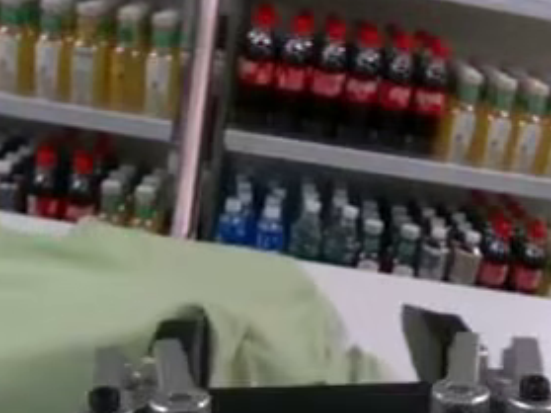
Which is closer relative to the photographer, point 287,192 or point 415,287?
point 415,287

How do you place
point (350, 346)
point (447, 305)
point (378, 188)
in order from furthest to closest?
1. point (378, 188)
2. point (447, 305)
3. point (350, 346)

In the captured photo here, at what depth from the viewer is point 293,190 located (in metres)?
1.524

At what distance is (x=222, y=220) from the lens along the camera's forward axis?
1379 millimetres

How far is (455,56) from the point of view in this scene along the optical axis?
157.8 cm

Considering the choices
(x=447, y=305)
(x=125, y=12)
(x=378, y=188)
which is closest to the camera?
(x=447, y=305)

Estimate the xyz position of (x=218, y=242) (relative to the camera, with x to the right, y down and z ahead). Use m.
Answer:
(-0.118, 0.076, 1.378)

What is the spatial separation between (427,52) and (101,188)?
2.396 feet

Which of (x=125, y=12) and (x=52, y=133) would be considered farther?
(x=52, y=133)

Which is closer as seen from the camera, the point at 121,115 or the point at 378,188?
the point at 121,115

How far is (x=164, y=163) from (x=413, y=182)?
0.600 meters

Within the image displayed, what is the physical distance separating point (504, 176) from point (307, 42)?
1.602ft

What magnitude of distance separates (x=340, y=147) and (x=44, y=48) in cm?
61.3

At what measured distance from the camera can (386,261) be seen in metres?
1.390

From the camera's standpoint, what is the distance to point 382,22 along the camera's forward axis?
155.2 cm

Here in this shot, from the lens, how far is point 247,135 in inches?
50.91

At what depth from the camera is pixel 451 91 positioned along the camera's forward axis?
52.50 inches

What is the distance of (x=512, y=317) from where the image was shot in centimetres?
48.4

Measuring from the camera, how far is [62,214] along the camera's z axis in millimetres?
1386

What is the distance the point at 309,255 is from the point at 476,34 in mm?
699

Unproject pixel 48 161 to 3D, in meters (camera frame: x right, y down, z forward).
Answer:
(-0.469, -0.093, 1.380)

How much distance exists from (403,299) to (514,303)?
0.324 ft

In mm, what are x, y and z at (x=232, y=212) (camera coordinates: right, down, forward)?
(-89, 13, 1380)
